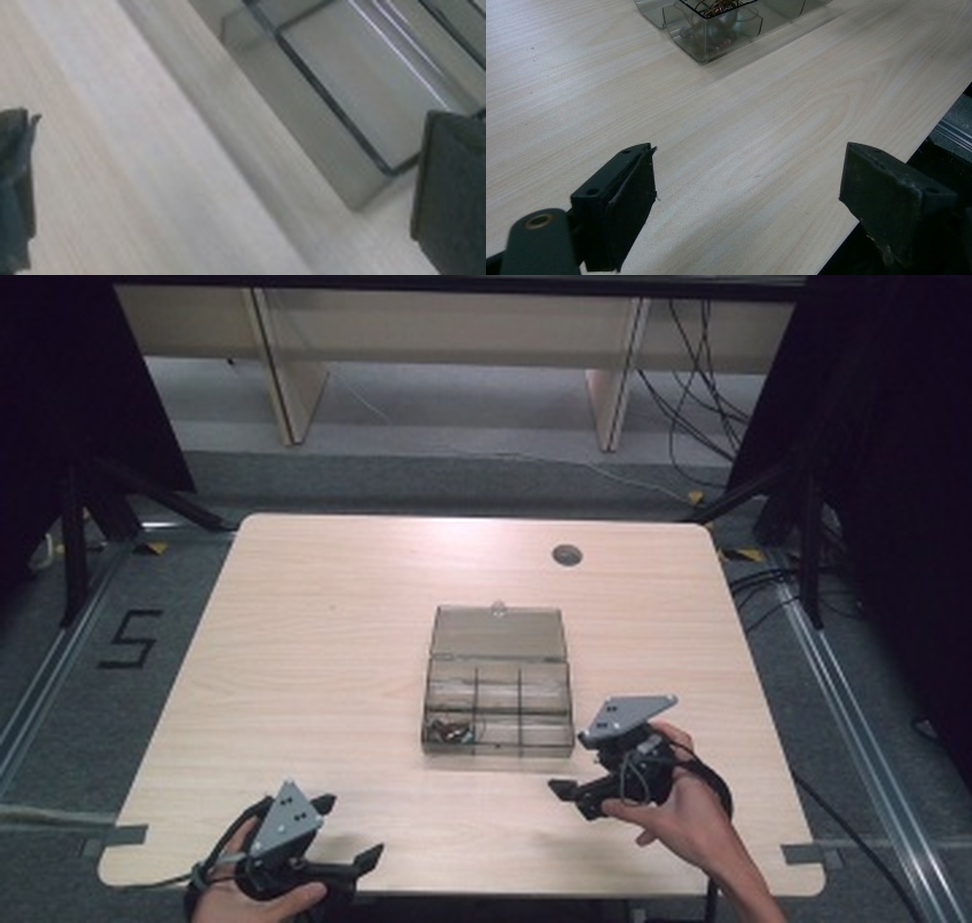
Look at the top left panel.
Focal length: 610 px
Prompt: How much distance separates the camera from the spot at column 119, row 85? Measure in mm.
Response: It's roughly 186 mm from the lens.

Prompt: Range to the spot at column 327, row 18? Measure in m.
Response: Somewhere near 0.198 m.

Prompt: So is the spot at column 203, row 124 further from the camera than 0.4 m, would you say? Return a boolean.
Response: false

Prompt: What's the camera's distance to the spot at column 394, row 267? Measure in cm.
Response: I'd say 17.3 cm.

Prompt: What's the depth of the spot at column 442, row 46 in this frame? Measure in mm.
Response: 198 mm, roughly.

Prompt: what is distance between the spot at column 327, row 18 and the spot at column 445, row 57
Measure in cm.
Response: My estimate is 3.8 cm.

